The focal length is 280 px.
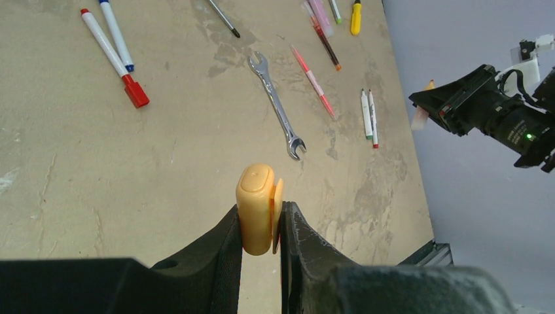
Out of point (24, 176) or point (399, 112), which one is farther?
point (399, 112)

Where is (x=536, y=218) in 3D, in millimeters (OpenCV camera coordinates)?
(558, 130, 610)

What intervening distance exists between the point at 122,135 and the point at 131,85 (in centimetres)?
5.2

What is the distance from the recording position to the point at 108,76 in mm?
283

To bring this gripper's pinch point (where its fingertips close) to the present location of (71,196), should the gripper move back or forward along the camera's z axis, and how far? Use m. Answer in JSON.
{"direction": "forward", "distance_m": 0.098}

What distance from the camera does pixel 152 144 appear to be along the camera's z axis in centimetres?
29.9

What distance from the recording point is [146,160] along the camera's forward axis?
11.50 inches

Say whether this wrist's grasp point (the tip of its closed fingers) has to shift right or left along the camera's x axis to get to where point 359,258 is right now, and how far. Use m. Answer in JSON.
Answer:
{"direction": "right", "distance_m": 0.146}

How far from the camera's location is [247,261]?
0.079 meters

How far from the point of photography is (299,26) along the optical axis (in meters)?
0.504

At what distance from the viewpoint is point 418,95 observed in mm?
489

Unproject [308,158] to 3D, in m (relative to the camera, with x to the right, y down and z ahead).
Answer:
(0.043, -0.001, 0.458)

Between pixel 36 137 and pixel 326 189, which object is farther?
pixel 326 189

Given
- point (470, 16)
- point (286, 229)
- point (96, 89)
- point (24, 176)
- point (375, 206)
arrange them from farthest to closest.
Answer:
point (470, 16), point (375, 206), point (96, 89), point (24, 176), point (286, 229)

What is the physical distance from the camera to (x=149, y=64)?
12.29 inches

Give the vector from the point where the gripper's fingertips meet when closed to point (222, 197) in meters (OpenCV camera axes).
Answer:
(-0.065, 0.022, 0.195)

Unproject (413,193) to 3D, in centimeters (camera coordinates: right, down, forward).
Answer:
(32.0, 8.4, 68.3)

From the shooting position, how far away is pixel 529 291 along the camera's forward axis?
2.060ft

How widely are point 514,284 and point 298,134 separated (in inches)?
25.30

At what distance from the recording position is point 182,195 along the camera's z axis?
312mm

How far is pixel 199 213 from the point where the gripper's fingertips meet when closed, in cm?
19.6

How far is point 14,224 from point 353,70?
1.902ft

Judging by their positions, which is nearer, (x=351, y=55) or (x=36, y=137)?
(x=36, y=137)

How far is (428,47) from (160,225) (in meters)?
0.786

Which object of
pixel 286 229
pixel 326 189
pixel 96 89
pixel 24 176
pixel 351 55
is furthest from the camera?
pixel 351 55

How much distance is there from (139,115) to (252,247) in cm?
26.2

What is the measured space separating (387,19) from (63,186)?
889 mm
